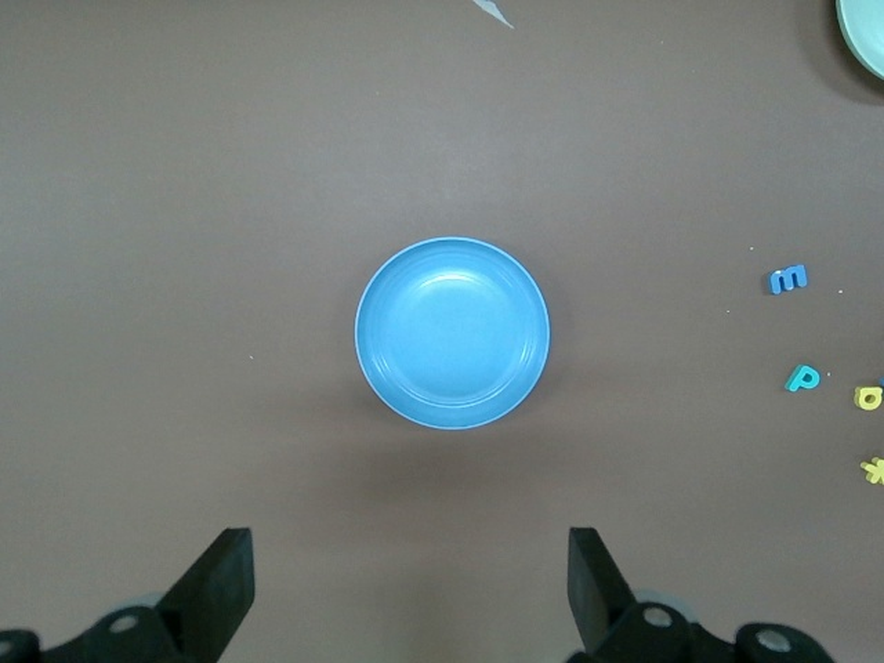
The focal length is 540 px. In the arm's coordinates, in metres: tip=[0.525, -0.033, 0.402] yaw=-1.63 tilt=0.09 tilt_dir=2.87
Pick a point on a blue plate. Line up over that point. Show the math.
Blue plate: at (452, 321)
Spot straight below the gripper: (443, 331)
Error right in the picture ~ 0.009 m
Error up in the picture ~ 0.011 m
Picture right, in the arm's axes = (cos(yaw), sin(yaw)) = (cos(-1.63), sin(-1.63)) = (-0.059, -0.998)
Picture up, in the arm's axes = (-sin(yaw), cos(yaw)) = (0.998, -0.059)
Move = error right * picture right + error up * picture up = 0.009 * (-0.059, -0.998) + 0.011 * (0.998, -0.059) = (0.010, -0.010) m
Goal = tip + move = (0.525, -0.033) + (0.010, -0.010) = (0.535, -0.043) m
Length of the move = sqrt(0.010**2 + (-0.010)**2) = 0.014 m
Lined up before the move (within 0.02 m)? 0.014 < 0.02, so yes
